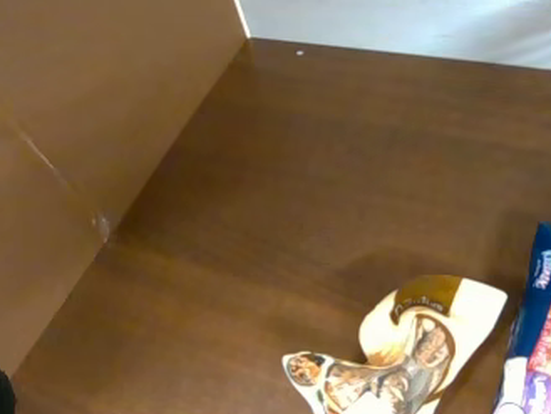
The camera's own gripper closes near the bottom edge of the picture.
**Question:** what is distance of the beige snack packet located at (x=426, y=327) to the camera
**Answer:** 52.1 cm.

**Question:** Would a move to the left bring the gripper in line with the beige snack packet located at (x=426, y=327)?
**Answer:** No.

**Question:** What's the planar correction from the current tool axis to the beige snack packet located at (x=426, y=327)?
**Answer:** Right 8.6 cm, then down 26.5 cm.

